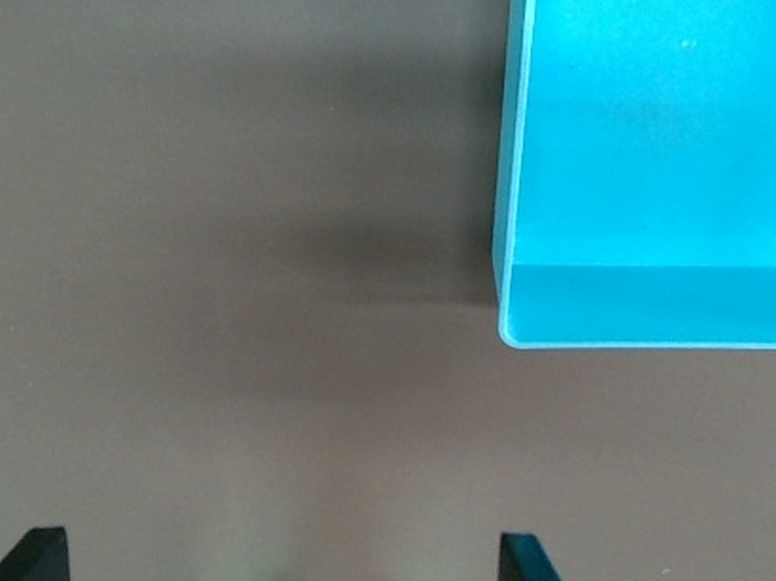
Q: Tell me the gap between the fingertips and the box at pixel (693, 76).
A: The box at pixel (693, 76) is 42.0 centimeters away.
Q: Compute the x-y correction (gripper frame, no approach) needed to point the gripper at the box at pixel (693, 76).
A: It's 23.7 centimeters to the right and 15.6 centimeters up.
